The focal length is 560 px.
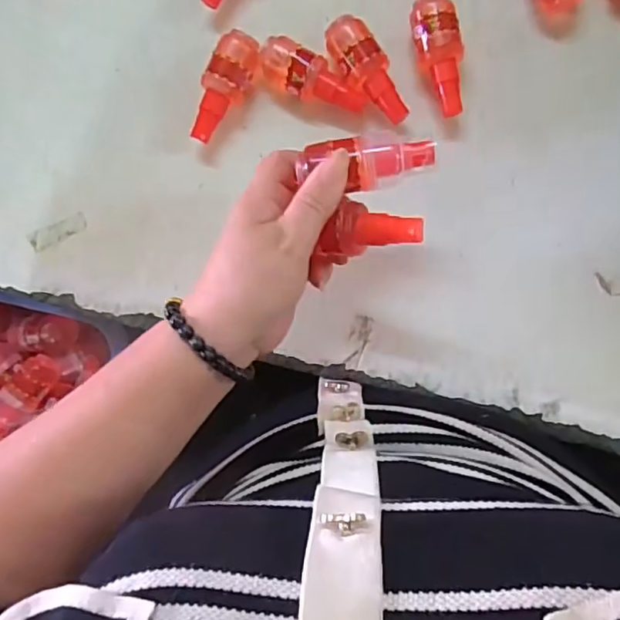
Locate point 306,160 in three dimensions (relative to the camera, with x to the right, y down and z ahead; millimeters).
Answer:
(-2, -83, 312)

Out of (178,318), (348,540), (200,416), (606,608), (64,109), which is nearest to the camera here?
(606,608)

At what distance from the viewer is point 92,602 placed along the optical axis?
0.197 meters

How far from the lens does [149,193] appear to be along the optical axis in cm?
41.5

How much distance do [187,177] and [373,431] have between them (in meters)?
0.223

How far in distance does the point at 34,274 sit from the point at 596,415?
1.376ft

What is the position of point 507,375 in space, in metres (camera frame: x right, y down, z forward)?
(0.137, 0.045, 0.392)

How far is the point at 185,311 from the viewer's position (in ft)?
0.956

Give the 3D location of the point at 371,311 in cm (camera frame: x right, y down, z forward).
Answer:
(4.3, 0.1, 39.8)

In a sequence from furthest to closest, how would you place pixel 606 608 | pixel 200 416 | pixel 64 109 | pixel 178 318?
pixel 64 109 > pixel 200 416 > pixel 178 318 > pixel 606 608

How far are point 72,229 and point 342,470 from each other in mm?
279

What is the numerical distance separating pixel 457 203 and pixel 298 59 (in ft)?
0.476

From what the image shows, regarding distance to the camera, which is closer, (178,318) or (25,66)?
(178,318)

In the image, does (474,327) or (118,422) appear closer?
(118,422)

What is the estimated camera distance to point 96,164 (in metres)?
0.421

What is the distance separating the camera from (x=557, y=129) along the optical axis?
38.5 centimetres

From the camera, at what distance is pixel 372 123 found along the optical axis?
39.7 centimetres

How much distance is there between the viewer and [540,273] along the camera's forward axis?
0.388 meters

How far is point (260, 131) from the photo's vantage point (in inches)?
16.05

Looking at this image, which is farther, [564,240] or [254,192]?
[564,240]

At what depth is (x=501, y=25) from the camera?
388 millimetres

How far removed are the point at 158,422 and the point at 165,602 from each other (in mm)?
125

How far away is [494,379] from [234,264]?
8.24 inches
